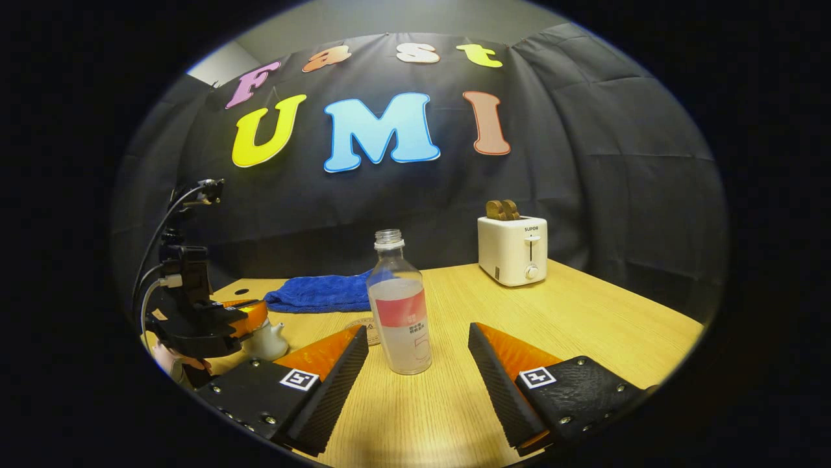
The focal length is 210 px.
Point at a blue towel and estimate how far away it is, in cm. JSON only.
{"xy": [333, 293], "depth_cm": 40.7}
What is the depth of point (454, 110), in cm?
55.2
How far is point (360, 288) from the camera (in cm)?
41.6
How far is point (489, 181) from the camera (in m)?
0.593
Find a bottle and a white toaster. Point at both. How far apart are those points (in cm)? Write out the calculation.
Bottle: pixel (393, 281), depth ≈ 17.6 cm
White toaster: pixel (511, 239), depth ≈ 38.0 cm
Gap across the image ≈ 21.3 cm
Depth gap = 38.0 − 17.6 = 20.4 cm
Straight-line distance = √(gap across the image² + depth gap²) = √(21.3² + 20.4²) = 29.5 cm
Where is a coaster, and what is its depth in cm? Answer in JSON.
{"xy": [373, 340], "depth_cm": 27.7}
